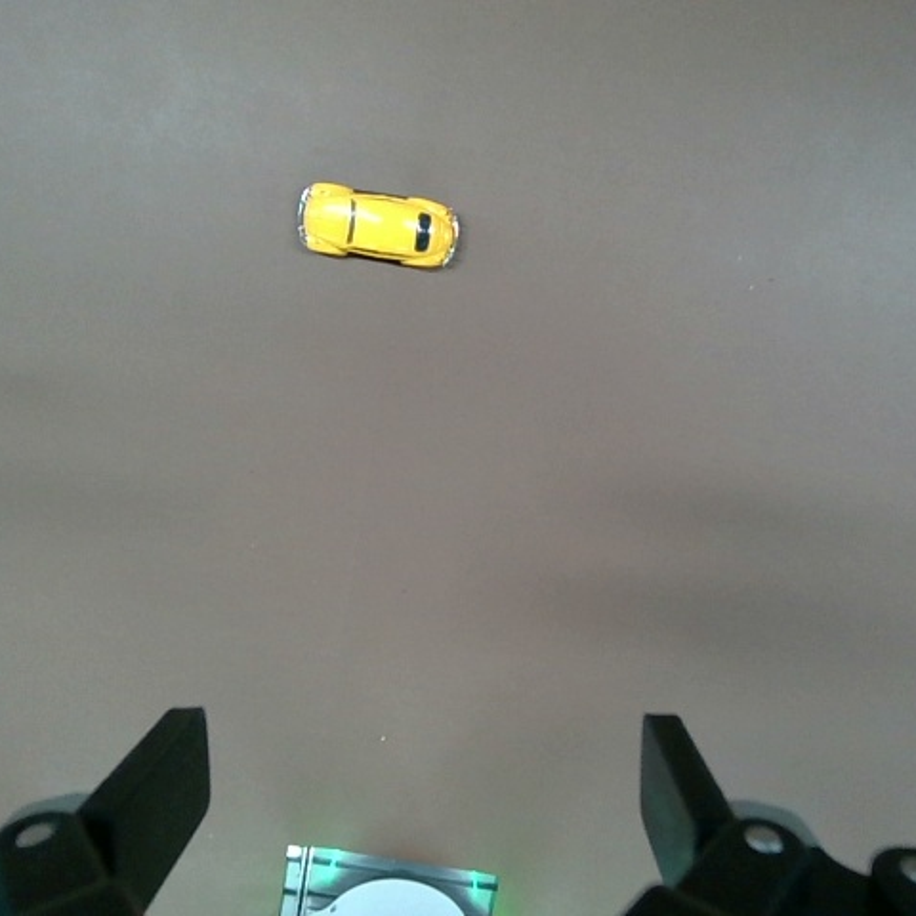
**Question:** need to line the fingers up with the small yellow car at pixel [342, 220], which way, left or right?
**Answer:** left

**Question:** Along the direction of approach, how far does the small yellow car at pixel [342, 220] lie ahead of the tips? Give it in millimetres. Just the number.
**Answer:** 369

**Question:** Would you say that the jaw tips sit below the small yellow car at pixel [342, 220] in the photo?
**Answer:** yes

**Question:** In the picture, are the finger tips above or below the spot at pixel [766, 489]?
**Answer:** below

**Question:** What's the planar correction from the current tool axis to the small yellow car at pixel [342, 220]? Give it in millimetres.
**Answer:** left 81, up 184

